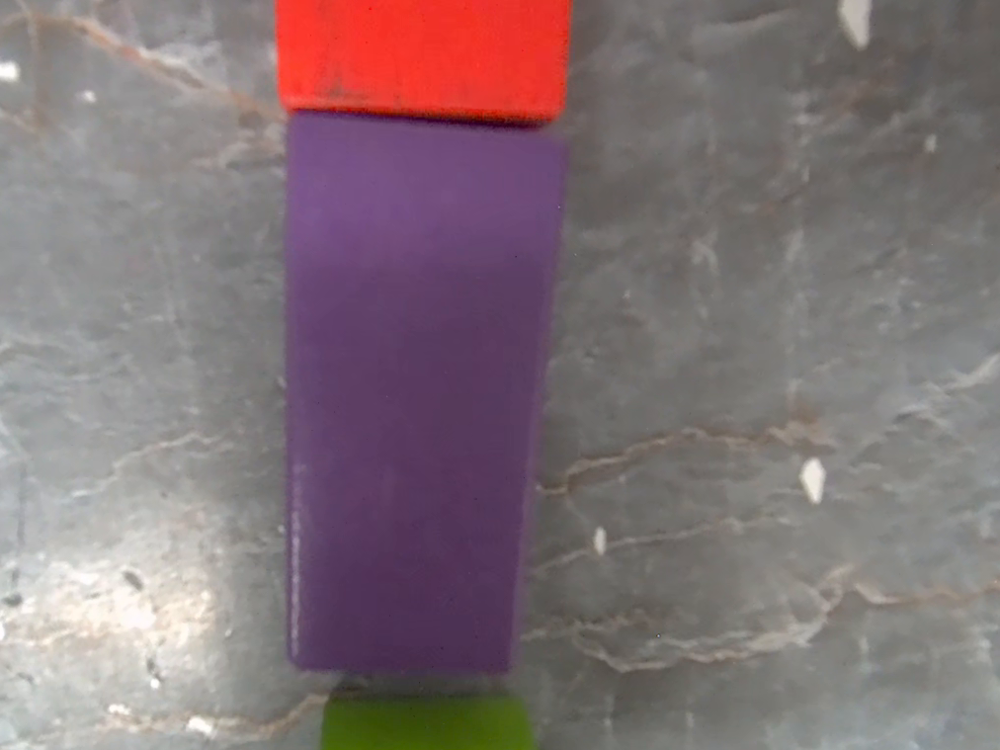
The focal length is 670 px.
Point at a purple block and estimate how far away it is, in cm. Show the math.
Position in the image: (423, 208)
Endpoints: (393, 671), (428, 122)
Apparent size = sqrt((428 - 393)^2 + (671 - 122)^2) = 550 px
Real size: about 5.9 cm
Distance from the camera = focal length * real size / apparent size = 670 * 5.9 / 550 = 7.2 cm
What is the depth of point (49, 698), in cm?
9.8
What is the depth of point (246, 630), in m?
0.098
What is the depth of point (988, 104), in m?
0.086
